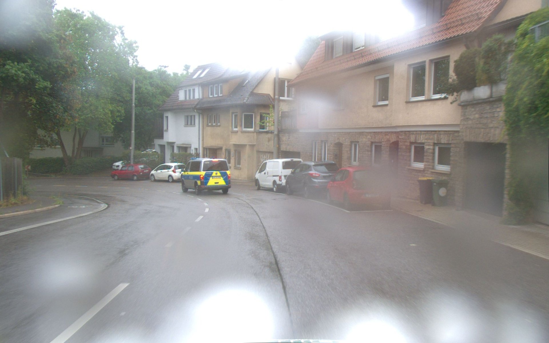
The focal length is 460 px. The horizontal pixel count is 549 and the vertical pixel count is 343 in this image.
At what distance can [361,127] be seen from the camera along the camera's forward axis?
23802 mm

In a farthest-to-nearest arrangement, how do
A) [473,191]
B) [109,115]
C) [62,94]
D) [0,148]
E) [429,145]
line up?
[109,115] > [62,94] > [0,148] > [429,145] > [473,191]

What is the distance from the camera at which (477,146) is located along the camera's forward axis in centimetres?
1432

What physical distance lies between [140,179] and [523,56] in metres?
36.5

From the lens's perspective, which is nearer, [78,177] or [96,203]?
[96,203]

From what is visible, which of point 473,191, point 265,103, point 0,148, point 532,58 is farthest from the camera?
point 265,103

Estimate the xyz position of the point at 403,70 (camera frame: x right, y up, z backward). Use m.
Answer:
(5.14, 3.89, -19.12)

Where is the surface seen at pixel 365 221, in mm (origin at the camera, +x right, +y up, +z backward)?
(2451, -1419, -13120)

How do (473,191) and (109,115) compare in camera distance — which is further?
(109,115)

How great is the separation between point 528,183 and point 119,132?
2004 inches

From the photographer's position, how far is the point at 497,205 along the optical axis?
13466mm

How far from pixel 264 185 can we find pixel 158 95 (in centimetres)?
2963

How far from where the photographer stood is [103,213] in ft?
52.2

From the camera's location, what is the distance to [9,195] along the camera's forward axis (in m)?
19.1

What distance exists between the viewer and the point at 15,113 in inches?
938

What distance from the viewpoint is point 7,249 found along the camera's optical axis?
28.6 ft

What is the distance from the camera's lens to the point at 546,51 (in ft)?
33.6

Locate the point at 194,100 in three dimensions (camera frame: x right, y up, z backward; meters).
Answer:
(-8.03, 6.12, -43.63)

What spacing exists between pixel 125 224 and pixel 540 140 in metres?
10.5

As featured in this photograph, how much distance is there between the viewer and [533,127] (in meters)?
10.5

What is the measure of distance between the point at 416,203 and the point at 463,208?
246 cm

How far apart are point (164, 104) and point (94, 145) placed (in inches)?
713

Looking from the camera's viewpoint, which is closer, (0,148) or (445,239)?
(445,239)
